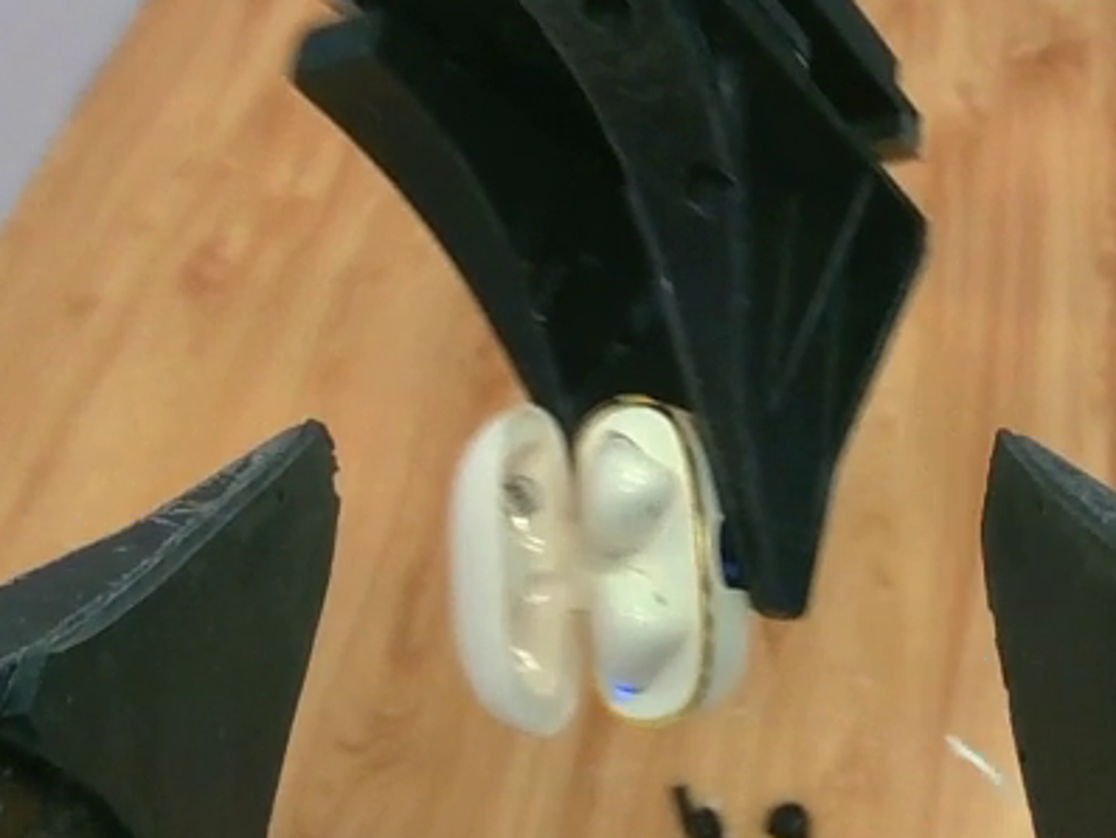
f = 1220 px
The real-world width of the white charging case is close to 0.042 m.
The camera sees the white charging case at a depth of 0.196 m.
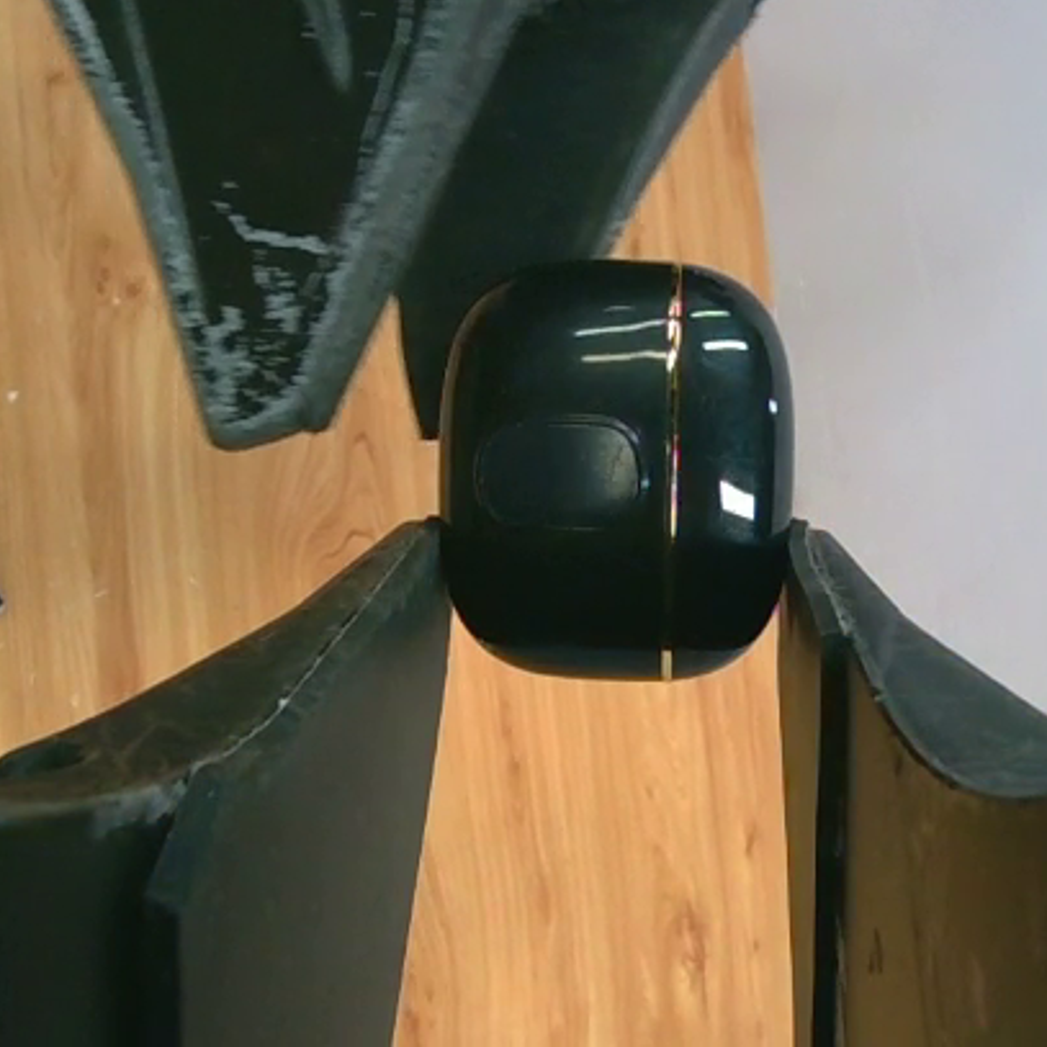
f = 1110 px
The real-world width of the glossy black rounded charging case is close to 0.042 m.
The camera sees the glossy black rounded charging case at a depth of 0.131 m.
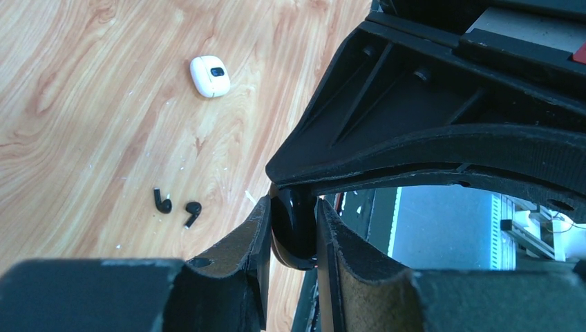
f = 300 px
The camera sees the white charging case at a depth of 0.377 m.
